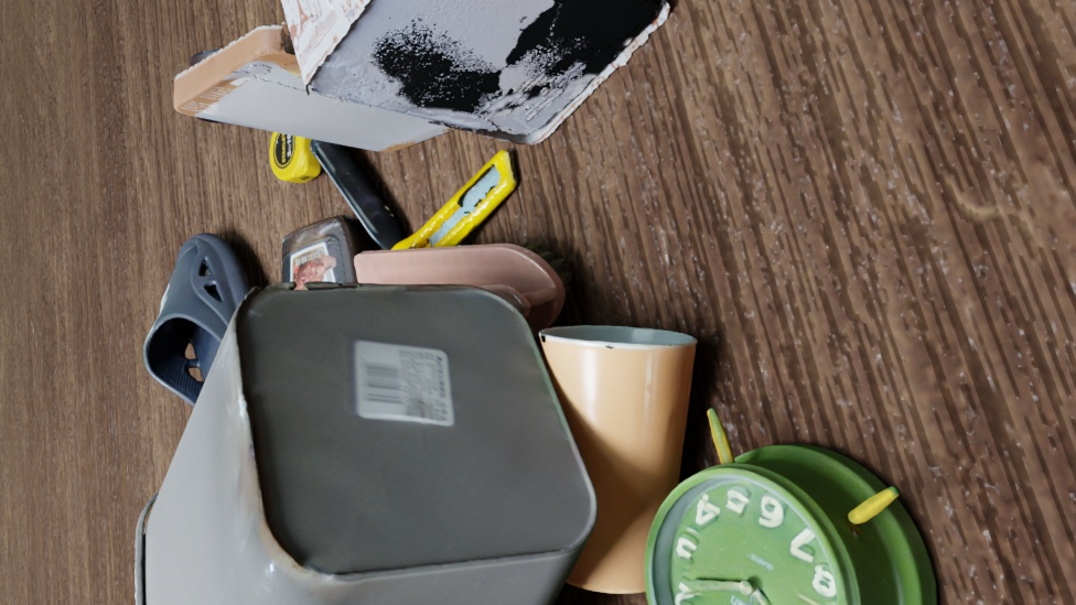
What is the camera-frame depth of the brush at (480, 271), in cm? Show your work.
Edge pixels: (359, 253), (562, 309)
Actual size across the view: about 12.6 cm
Size in pixels = sqrt((562 - 359)^2 + (309 - 253)^2) = 211 px
Focal length: about 1010 px
Depth = focal length * actual size / size in pixels = 1010 * 12.6 / 211 = 60.3 cm
